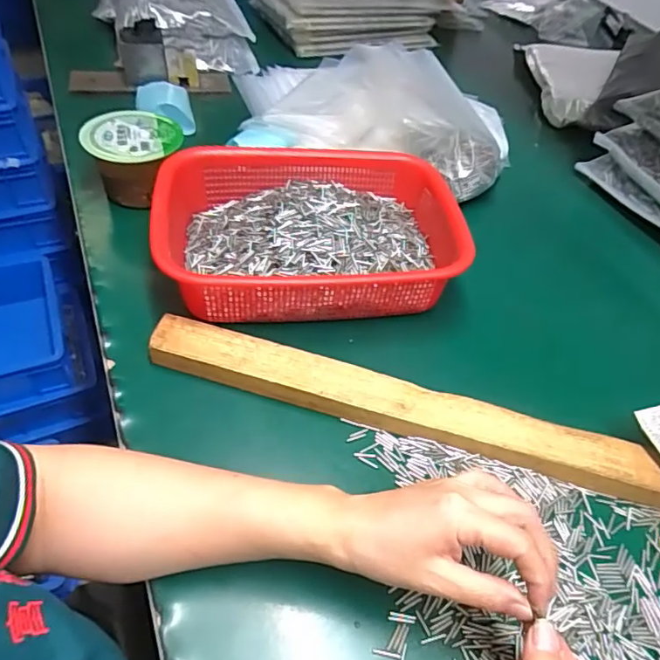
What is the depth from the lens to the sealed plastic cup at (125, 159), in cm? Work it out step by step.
Edge pixels: (78, 139), (184, 139)
Physical size across the view ≈ 11.6 cm
Apparent size = 184 - 78 = 106 px
Focal length ≈ 530 px
Distance = focal length * physical size / apparent size = 530 * 11.6 / 106 = 58.0 cm
